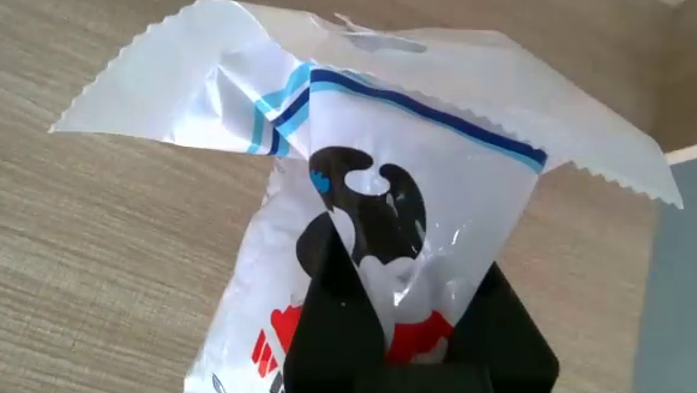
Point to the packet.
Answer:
[382, 210]

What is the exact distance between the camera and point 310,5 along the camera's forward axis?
257 mm

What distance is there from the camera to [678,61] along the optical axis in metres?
0.287

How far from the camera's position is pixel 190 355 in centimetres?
21.1

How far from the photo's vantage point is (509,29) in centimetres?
28.8
